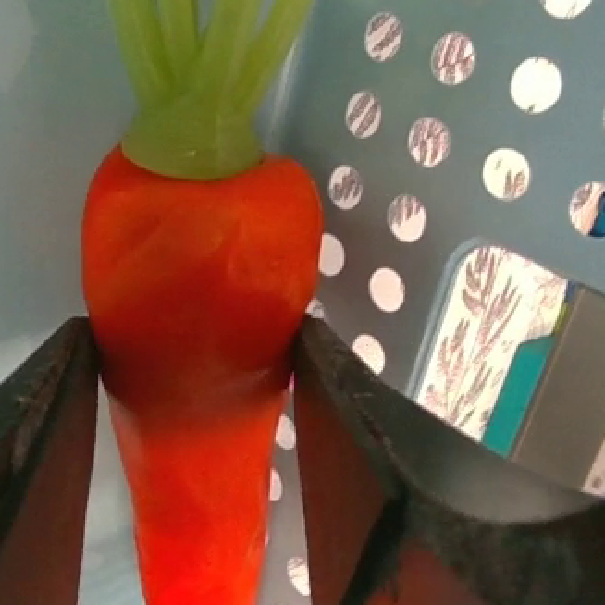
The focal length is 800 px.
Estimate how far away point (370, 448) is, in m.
0.084
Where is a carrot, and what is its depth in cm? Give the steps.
Position in the image: (204, 206)
Opposite edges: (82, 232), (316, 251)
Size in the image = sqrt((316 - 82)^2 + (251 - 232)^2) = 235 px
Real size: about 3.8 cm
Depth = focal length * real size / size in the image = 800 * 3.8 / 235 = 12.9 cm
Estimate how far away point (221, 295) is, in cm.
12.3
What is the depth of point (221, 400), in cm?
13.3
